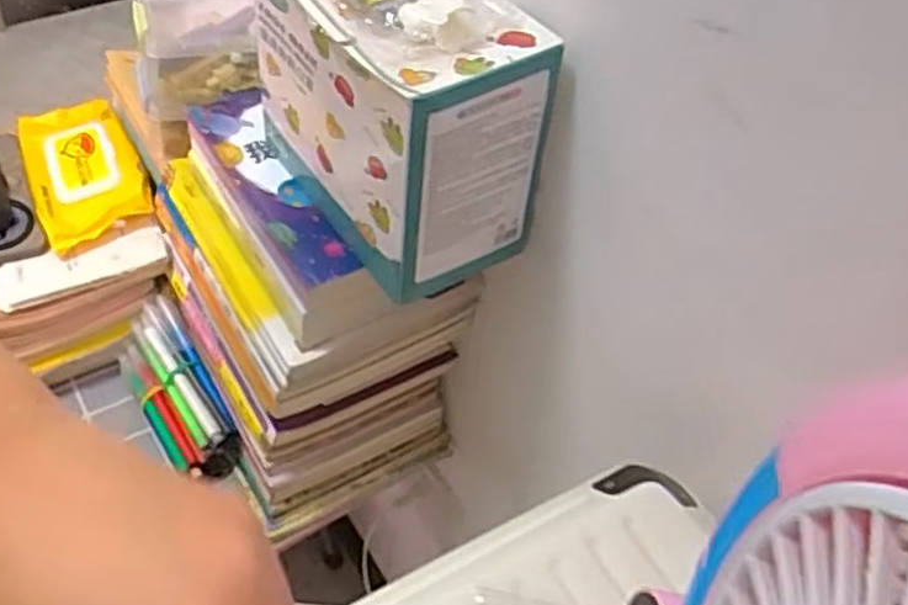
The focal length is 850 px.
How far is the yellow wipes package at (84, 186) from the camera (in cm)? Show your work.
Edges: (56, 108), (95, 241)
True size ≈ 13.7 cm
Size in pixels = sqrt((95 - 56)^2 + (241 - 108)^2) = 139 px
Distance from the camera = focal length * true size / size in pixels = 850 * 13.7 / 139 = 83.8 cm
